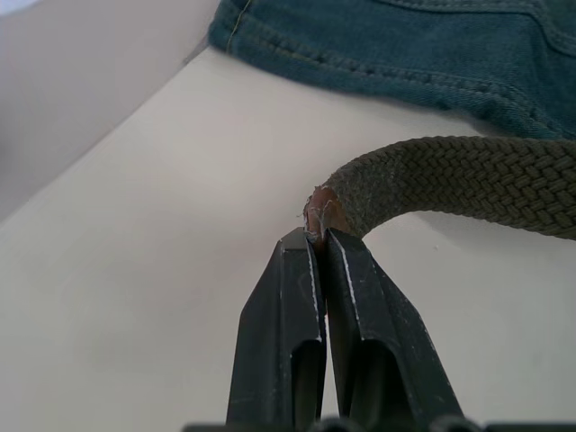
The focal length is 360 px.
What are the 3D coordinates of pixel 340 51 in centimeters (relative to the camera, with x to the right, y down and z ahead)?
(2.7, -8.4, 18.3)

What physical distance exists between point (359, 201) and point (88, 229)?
0.12 metres

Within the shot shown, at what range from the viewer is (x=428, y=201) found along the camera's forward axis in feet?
0.41

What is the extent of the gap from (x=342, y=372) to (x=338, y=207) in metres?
0.05

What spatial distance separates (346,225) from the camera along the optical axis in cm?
10.6

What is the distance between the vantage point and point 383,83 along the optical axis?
17.6cm

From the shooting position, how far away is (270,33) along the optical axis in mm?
185

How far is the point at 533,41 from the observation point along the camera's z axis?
186 mm

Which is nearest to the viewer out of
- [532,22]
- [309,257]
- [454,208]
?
[309,257]

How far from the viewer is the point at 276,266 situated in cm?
7.5

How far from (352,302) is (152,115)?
0.15 m

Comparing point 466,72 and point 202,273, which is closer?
point 202,273

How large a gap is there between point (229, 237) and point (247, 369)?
0.321ft

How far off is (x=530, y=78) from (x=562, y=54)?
0.03 metres

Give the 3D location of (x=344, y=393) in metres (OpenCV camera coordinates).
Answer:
(0.011, 0.035, 0.068)

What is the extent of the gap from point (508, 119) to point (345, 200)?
117 mm

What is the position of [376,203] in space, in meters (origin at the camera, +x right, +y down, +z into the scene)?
(0.029, -0.003, 0.117)

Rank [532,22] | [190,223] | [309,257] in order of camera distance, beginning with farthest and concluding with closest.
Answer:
[532,22]
[190,223]
[309,257]

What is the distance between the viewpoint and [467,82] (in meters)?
0.18

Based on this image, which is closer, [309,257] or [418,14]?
[309,257]

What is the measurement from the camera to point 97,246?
0.503 feet

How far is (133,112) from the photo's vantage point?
0.18 metres

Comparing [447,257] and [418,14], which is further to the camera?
[418,14]
